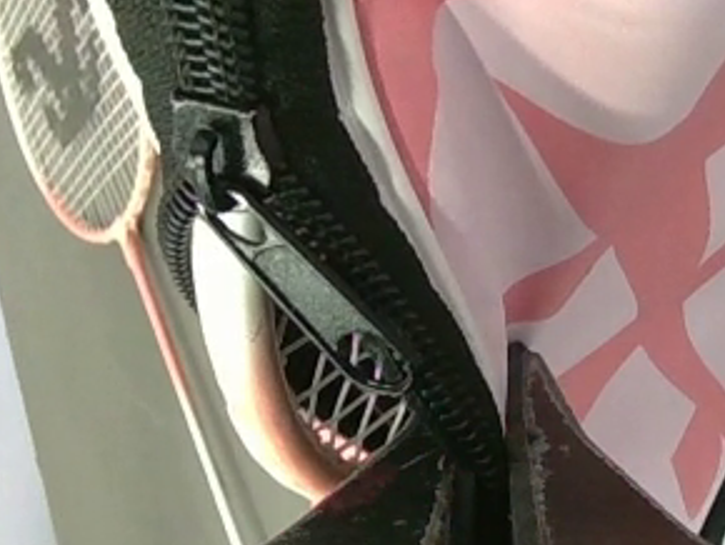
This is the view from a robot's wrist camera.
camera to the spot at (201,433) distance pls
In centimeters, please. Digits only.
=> 60.4
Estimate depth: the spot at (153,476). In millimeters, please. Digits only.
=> 684
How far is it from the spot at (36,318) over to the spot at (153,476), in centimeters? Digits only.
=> 18.8
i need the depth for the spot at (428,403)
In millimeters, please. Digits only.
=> 106
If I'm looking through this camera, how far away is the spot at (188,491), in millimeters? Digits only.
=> 645
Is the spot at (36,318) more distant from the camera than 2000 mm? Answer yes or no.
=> no
